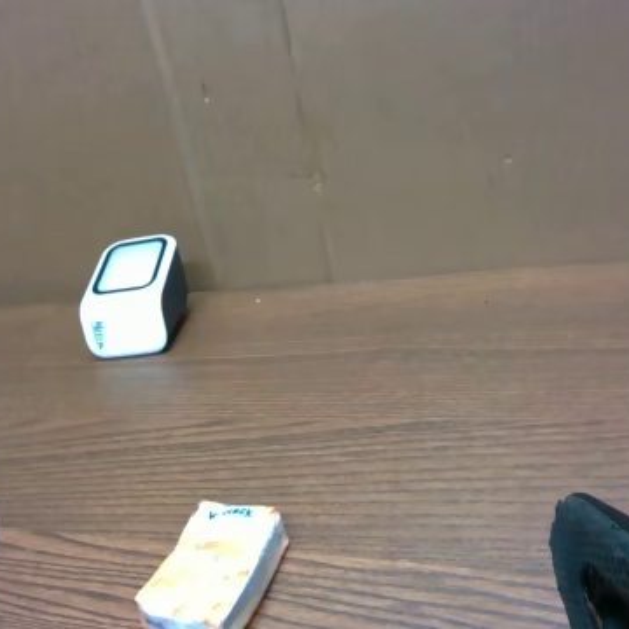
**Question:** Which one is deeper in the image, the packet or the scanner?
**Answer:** scanner

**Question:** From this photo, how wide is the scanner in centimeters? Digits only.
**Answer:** 11.6

